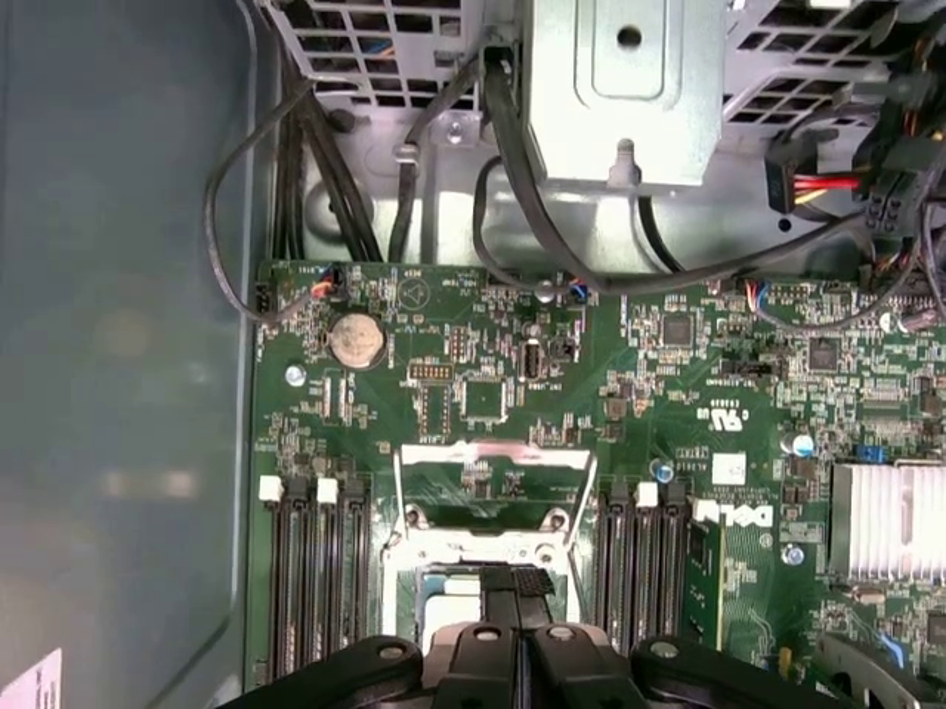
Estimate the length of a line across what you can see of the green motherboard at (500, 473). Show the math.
Actual span ~ 22.5 cm
Edges: (253, 473), (831, 473)
Span in pixels = 831 - 253 = 578 px
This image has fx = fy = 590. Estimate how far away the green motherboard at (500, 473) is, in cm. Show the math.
Depth = focal length * actual span / span in pixels = 590 * 22.5 / 578 = 23.0 cm
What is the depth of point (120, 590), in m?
0.144
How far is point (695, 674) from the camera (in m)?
0.099
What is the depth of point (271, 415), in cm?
22.4
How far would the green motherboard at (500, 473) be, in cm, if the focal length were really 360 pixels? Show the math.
Depth = focal length * actual span / span in pixels = 360 * 22.5 / 578 = 14.0 cm
